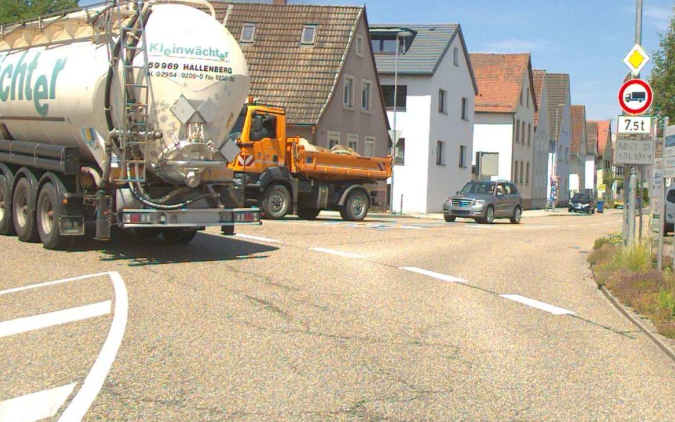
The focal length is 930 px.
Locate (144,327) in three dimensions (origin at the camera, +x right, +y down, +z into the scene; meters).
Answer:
(-1.80, 1.04, 9.02)

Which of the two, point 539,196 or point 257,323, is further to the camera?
point 539,196

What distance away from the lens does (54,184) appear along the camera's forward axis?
16.0m

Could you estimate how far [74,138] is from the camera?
15.5 metres

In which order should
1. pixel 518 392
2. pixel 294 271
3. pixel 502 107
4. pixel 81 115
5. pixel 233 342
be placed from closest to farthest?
pixel 518 392 < pixel 233 342 < pixel 294 271 < pixel 81 115 < pixel 502 107

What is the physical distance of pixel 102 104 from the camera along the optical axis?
13898mm

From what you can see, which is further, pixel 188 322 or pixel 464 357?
pixel 188 322

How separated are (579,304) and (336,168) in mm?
17111

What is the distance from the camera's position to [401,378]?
22.9 feet

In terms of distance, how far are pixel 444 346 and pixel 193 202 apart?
7.08 meters

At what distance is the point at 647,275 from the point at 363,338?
4.86 metres

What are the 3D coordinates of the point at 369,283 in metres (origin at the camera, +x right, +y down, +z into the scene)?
(0.42, 0.91, 12.33)

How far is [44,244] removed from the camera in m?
16.7

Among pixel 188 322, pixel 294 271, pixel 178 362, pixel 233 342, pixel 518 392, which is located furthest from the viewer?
pixel 294 271

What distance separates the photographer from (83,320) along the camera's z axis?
9.46 meters

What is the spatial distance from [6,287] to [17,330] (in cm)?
309

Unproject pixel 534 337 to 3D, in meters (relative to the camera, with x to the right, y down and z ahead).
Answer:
(1.81, 1.12, 8.53)

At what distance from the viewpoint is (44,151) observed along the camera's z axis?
1611 cm

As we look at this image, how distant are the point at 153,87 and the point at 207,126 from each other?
3.25 ft

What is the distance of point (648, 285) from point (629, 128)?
16.6ft

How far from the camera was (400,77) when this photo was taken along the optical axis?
48.7m

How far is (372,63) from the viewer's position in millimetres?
42320

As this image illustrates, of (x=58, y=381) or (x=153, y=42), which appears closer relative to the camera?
(x=58, y=381)
